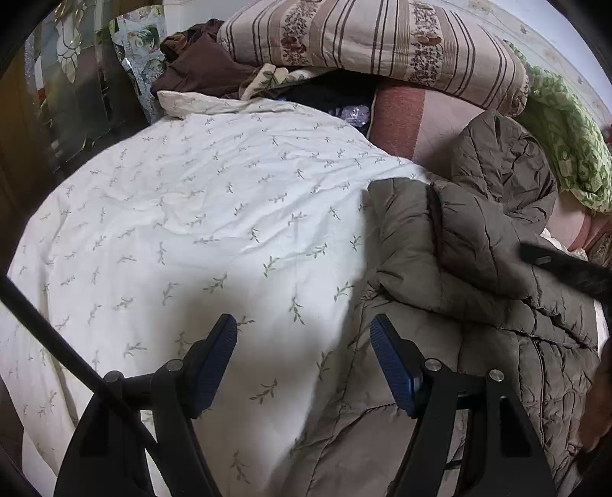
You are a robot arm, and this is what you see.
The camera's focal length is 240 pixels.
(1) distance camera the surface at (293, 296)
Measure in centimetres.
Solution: Roughly 20.9cm from the viewpoint.
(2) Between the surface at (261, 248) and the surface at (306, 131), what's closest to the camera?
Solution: The surface at (261, 248), it seems.
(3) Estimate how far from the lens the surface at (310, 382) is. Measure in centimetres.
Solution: Estimated at 16.4cm.
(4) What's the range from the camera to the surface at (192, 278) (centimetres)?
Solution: Depth: 20.6cm.
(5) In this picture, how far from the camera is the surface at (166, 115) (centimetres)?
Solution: Approximately 44.1cm.
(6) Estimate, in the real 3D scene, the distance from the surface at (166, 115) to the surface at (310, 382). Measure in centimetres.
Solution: It's about 64.0cm.
